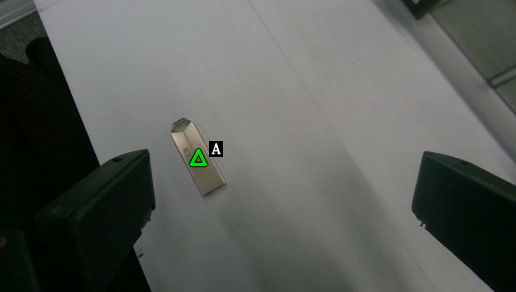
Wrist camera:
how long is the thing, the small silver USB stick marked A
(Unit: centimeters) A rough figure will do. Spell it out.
four centimetres

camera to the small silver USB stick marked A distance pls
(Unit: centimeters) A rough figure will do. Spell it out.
thirteen centimetres

